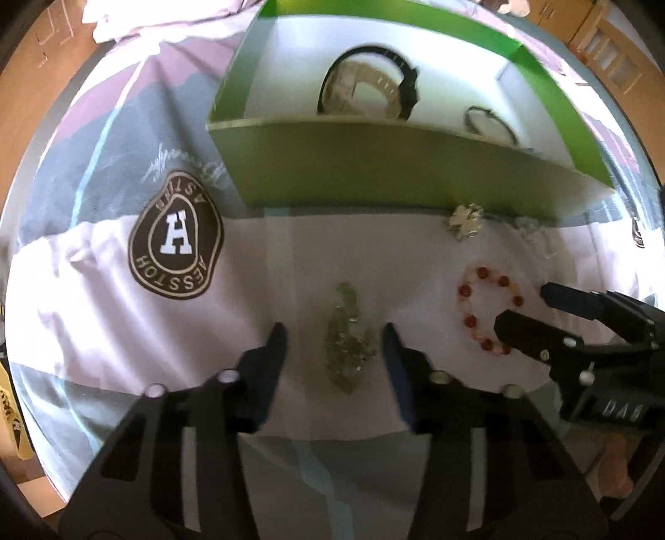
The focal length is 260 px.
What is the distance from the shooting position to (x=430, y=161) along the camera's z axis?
0.344 feet

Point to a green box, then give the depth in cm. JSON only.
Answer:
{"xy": [374, 162], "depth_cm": 10.8}

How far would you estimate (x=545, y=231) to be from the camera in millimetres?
160

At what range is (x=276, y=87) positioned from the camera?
17.3 centimetres

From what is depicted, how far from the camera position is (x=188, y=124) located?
159 mm

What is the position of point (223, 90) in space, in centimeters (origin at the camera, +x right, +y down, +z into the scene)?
(-4.7, -7.6, 8.5)

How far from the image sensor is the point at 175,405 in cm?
6.5

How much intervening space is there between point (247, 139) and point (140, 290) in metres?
0.114

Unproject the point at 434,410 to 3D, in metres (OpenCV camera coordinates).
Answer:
(0.032, 0.045, 0.065)

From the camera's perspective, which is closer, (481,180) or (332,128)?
(332,128)

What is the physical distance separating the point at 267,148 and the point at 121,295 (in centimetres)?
13.2

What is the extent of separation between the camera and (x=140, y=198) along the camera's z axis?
5.65 inches

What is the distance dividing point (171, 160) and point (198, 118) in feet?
0.166

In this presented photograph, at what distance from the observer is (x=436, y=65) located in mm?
199

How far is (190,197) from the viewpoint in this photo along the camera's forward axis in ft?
0.437

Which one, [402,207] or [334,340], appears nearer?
[334,340]

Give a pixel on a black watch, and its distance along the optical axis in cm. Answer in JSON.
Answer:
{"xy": [409, 89], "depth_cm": 13.1}

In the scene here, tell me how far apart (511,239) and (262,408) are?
186 mm

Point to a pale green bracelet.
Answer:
(347,341)
